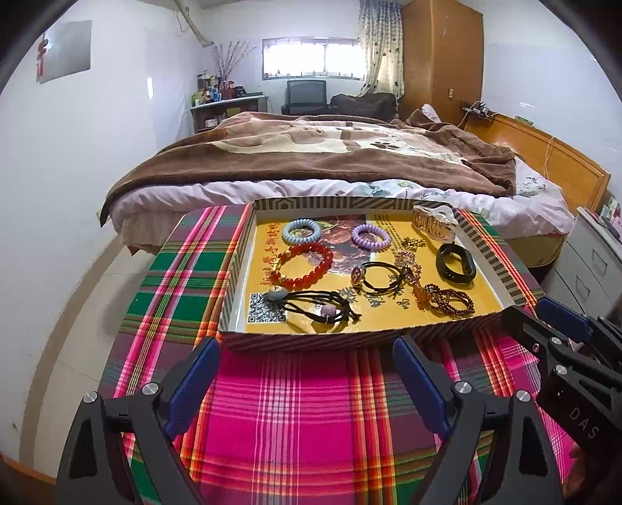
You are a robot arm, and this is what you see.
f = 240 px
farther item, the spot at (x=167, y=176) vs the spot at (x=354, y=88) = the spot at (x=354, y=88)
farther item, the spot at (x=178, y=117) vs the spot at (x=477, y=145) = the spot at (x=178, y=117)
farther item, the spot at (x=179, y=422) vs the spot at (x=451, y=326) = the spot at (x=451, y=326)
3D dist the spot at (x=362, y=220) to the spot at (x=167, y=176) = 0.556 m
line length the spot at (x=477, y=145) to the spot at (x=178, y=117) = 2.405 m
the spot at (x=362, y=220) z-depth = 0.357 m
